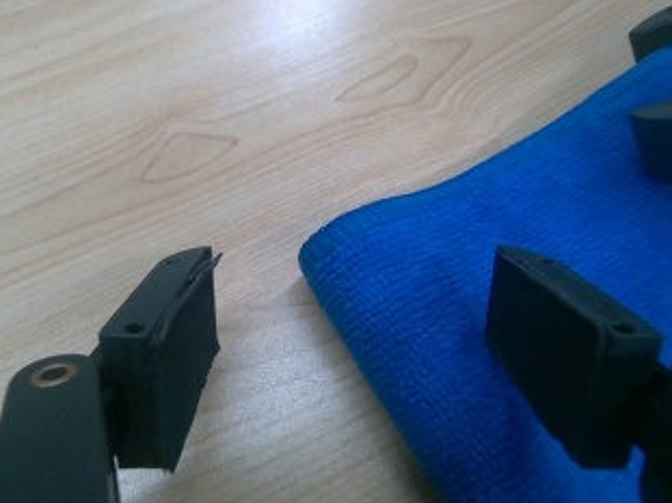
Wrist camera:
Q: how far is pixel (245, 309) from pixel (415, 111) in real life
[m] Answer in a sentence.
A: The distance is about 0.089m.
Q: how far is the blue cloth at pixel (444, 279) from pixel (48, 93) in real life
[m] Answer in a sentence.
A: The distance is about 0.135m.
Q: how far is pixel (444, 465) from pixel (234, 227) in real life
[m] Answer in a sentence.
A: The distance is about 0.080m.
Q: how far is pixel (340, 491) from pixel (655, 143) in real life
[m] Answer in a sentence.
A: The distance is about 0.119m.
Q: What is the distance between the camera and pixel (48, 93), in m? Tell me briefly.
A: 0.143m from the camera.
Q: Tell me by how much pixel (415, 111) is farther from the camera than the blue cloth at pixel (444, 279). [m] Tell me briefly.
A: About 0.061m.
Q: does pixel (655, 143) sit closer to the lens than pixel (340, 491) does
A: nope
